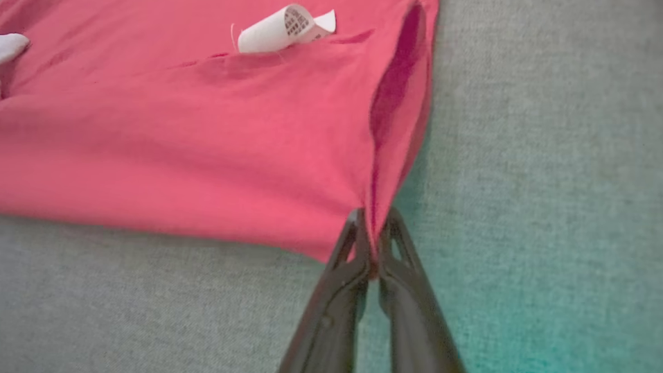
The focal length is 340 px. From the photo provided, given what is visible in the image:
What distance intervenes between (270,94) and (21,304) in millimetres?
157

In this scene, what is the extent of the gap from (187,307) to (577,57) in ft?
0.582

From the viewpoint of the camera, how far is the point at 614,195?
3.87 inches

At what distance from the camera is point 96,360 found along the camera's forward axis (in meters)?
0.145

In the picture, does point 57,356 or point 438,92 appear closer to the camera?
point 438,92

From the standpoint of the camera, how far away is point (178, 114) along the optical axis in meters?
0.156

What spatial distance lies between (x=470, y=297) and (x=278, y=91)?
109mm

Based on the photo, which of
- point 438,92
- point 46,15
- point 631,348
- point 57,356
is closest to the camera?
point 631,348

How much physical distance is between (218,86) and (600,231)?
15.7 cm

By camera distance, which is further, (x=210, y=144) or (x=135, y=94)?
(x=135, y=94)

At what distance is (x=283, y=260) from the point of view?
0.424 ft

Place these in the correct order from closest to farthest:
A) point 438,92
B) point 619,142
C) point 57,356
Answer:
point 619,142 → point 438,92 → point 57,356

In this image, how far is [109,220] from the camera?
0.524ft

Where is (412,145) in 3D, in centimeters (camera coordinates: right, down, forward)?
(2.8, -1.4, 11.7)

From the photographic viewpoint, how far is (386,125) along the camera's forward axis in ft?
0.390

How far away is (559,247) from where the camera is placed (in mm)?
98

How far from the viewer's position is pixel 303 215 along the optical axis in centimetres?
12.3

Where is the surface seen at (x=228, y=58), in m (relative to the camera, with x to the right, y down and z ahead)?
(-0.044, -0.056, 0.155)

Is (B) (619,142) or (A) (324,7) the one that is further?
(A) (324,7)

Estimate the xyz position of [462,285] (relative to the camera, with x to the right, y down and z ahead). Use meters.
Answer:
(0.042, 0.032, 0.104)

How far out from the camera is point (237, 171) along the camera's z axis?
0.139 meters

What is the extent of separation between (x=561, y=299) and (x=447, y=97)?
81 mm

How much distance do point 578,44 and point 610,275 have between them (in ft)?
0.290
